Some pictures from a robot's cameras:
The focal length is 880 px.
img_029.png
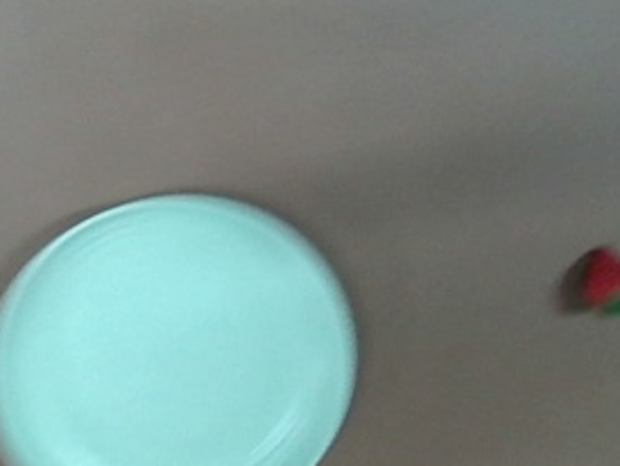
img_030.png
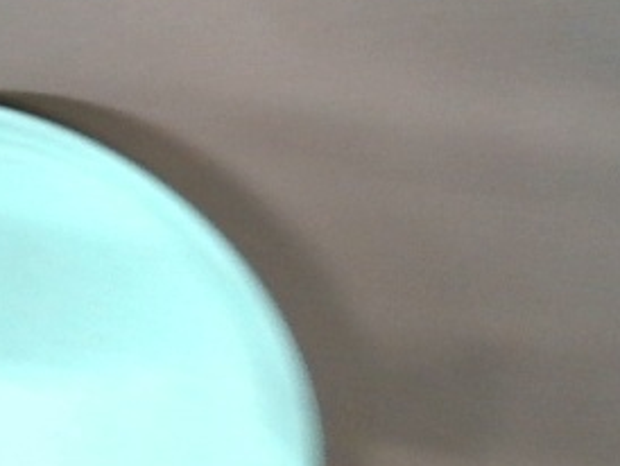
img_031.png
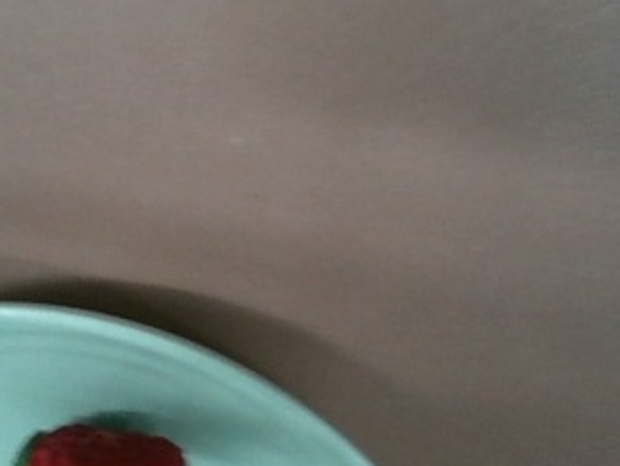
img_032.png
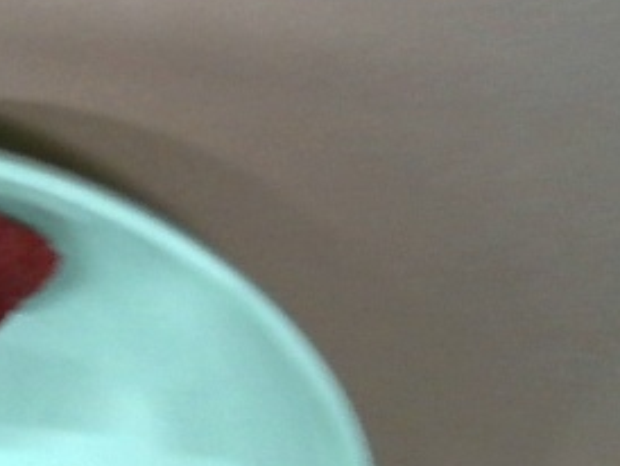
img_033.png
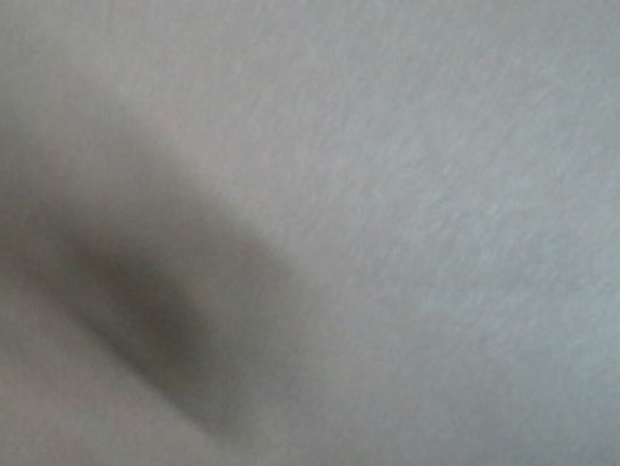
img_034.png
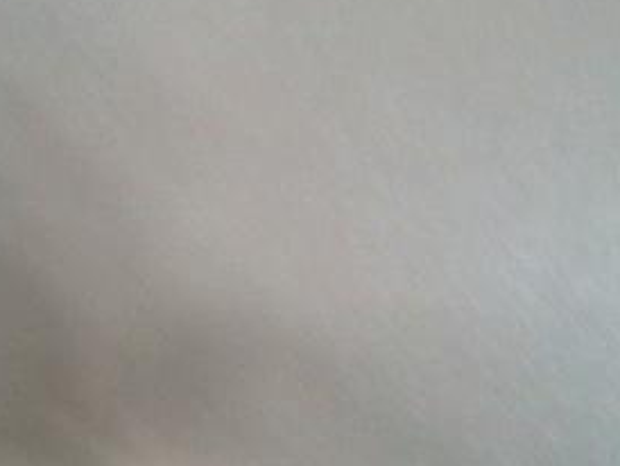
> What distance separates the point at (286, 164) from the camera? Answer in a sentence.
The camera's distance to the point at (286, 164) comes out to 197 millimetres.
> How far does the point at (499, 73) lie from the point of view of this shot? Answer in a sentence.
The point at (499, 73) sits 198 millimetres from the camera.
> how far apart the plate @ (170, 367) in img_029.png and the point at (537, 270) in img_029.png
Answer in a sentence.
The plate @ (170, 367) in img_029.png and the point at (537, 270) in img_029.png sit about 220 millimetres from each other.
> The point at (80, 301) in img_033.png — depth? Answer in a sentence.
The camera sees the point at (80, 301) in img_033.png at a depth of 173 millimetres.
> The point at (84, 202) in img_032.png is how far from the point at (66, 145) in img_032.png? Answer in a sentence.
The real-world distance between the point at (66, 145) in img_032.png and the point at (84, 202) in img_032.png is approximately 27 millimetres.
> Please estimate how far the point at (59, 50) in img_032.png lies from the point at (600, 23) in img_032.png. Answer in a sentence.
A string stretched from the point at (59, 50) in img_032.png to the point at (600, 23) in img_032.png would measure 96 millimetres.
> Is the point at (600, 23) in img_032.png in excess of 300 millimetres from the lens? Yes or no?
no
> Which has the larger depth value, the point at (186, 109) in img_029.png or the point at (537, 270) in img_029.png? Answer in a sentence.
Between the point at (186, 109) in img_029.png and the point at (537, 270) in img_029.png, the more distant from the lens is the point at (537, 270) in img_029.png.
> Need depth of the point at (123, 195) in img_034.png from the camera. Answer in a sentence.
The picture puts the point at (123, 195) in img_034.png at a depth of 195 millimetres.
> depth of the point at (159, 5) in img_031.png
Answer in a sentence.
The camera's distance to the point at (159, 5) in img_031.png comes out to 173 millimetres.
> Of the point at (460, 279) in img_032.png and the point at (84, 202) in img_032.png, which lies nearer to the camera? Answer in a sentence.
The point at (460, 279) in img_032.png and the point at (84, 202) in img_032.png differ in depth, and the closer of them is the point at (84, 202) in img_032.png.
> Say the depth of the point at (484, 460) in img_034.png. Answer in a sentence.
From where the picture was taken, the point at (484, 460) in img_034.png is about 208 millimetres away.
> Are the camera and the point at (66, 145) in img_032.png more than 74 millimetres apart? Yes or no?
yes
